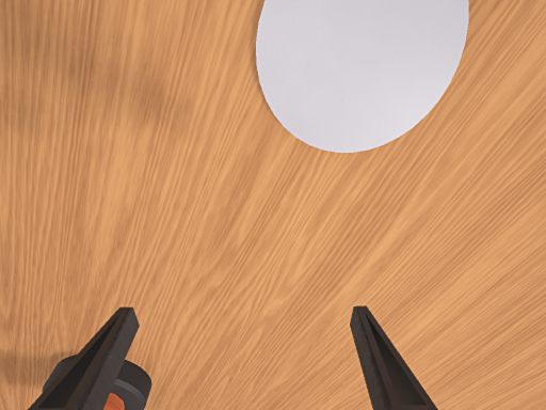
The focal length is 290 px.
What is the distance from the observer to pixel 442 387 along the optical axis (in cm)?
30.3

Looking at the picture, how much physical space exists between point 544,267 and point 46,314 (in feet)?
1.263

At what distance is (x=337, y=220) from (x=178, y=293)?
0.131 metres

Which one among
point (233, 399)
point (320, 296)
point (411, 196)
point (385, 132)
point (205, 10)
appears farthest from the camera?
point (233, 399)

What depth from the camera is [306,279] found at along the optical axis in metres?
0.215

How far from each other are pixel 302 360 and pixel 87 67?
276 mm

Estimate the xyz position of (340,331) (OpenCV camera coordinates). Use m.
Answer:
(0.059, 0.110, 0.249)

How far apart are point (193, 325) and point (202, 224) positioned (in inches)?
4.10

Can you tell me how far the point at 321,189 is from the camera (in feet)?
0.574

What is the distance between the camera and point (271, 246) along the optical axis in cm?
19.7

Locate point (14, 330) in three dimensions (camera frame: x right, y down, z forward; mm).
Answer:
(-214, 104, 237)

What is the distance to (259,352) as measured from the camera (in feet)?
0.861

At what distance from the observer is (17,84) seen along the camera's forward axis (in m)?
0.140

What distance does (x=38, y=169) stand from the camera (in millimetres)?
163

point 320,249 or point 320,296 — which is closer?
point 320,249

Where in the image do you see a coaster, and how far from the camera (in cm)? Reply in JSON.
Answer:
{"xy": [357, 66], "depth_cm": 13.6}

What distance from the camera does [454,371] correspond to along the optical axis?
0.942 feet

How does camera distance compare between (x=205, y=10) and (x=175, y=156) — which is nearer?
(x=205, y=10)
